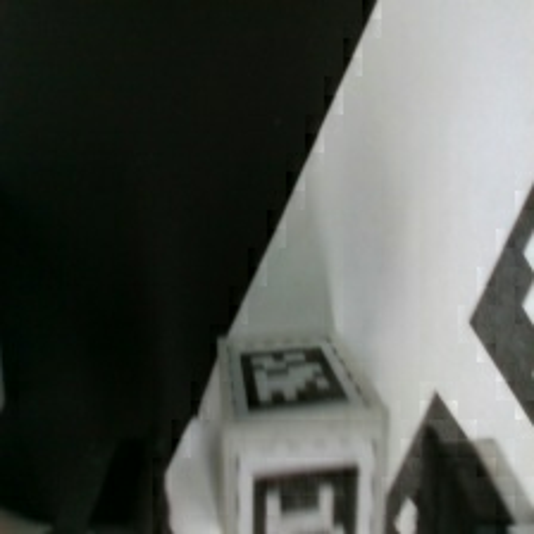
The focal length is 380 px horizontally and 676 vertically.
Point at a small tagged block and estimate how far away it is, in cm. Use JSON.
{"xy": [303, 437], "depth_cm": 6.7}
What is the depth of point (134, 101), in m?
0.08
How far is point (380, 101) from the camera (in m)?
0.09
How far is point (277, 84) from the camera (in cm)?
8.8
